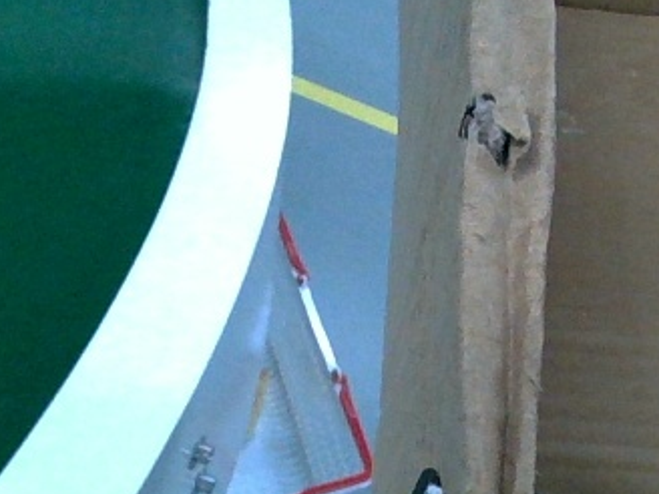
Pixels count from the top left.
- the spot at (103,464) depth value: 36.6 centimeters
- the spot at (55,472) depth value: 36.2 centimeters
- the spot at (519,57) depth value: 8.8 centimeters
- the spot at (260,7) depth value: 63.7 centimeters
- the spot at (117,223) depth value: 51.8 centimeters
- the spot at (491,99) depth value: 8.6 centimeters
